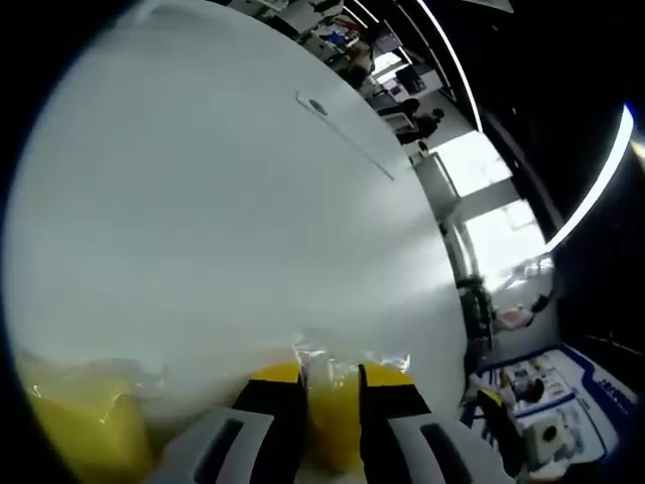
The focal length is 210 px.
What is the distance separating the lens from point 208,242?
4.05 inches

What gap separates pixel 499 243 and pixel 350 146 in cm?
467.3

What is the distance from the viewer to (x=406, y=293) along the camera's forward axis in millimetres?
287

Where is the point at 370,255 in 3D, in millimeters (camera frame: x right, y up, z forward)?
(41, 9, 238)

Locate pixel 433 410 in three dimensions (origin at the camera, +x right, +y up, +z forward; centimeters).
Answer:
(16.1, -23.6, 25.5)

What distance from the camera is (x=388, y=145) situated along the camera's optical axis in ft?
2.01

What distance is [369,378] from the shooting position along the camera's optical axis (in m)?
0.09

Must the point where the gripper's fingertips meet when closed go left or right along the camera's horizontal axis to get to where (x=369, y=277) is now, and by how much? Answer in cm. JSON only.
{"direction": "right", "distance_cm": 4.0}

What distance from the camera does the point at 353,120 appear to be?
16.27 inches

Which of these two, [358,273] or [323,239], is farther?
[358,273]

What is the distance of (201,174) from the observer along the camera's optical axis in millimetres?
108

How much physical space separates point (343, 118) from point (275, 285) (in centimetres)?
39.3

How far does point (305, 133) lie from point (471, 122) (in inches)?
239.21

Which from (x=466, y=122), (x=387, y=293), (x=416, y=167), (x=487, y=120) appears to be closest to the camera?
(x=387, y=293)

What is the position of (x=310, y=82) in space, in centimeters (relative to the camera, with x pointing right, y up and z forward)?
(-4.7, 37.8, 32.4)

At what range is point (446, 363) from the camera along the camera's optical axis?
0.36 m

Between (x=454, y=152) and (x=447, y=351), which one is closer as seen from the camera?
(x=447, y=351)

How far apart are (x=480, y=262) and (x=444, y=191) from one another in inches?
132.88

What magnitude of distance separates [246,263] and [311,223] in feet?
0.25

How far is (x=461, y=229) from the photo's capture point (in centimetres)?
403.1

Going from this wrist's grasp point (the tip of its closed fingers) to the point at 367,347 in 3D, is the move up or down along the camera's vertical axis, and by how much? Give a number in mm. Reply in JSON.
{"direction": "down", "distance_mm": 24}

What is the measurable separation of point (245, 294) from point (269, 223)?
0.06m

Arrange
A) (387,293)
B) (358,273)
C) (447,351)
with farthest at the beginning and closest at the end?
(447,351) → (387,293) → (358,273)

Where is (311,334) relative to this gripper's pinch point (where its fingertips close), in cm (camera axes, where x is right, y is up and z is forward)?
(-1.2, 0.3, 1.5)

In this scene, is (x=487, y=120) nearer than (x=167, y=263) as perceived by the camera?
No

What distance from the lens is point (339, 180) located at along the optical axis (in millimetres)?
244

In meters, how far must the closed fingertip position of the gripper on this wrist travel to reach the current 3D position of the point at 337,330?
0.04
